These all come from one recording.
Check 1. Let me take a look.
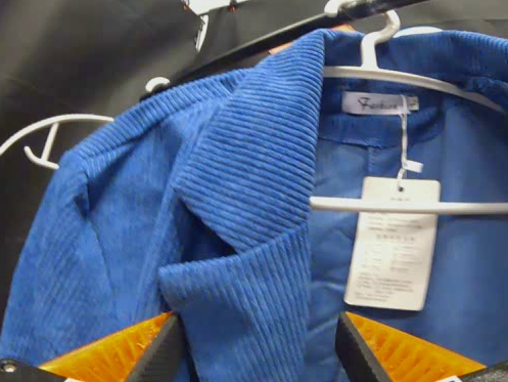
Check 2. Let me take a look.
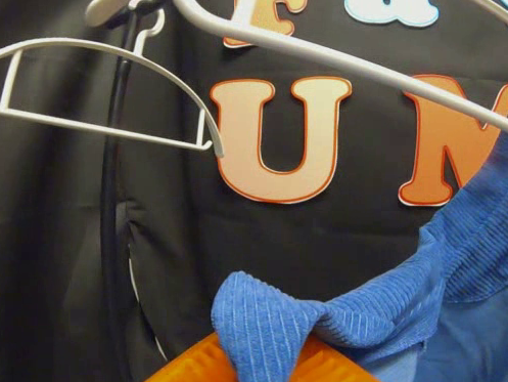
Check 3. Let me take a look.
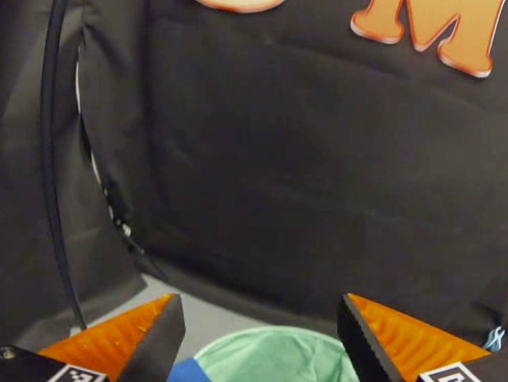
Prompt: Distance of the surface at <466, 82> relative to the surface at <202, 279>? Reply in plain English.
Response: Around 985 millimeters, point to point.

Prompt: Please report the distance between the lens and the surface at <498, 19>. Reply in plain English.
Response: Approximately 482 millimeters.

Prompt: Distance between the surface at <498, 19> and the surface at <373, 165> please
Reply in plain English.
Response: My estimate is 515 millimeters.

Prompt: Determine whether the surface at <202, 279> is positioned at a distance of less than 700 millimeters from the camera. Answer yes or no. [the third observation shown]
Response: No

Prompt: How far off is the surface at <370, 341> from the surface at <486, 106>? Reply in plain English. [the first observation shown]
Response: roughly 196 millimeters

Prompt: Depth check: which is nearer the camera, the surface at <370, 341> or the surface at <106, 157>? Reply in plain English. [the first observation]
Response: Pretty sure it's the surface at <370, 341>.

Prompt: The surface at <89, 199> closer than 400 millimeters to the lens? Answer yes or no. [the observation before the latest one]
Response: No

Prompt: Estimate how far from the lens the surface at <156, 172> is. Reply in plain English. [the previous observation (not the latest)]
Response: Approximately 837 millimeters.

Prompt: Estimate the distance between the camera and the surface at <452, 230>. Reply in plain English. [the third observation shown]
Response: Approximately 786 millimeters.

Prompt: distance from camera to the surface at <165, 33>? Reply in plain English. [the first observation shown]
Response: Depth: 977 millimeters.

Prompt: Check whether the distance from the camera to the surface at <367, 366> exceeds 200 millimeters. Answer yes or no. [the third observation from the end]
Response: No

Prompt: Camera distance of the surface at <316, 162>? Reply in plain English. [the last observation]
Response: 773 millimeters.

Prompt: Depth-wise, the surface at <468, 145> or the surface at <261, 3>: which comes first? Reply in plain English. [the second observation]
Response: Looks like the surface at <468, 145>.

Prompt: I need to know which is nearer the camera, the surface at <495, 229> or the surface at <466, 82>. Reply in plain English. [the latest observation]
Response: The surface at <466, 82> is closer to the camera.

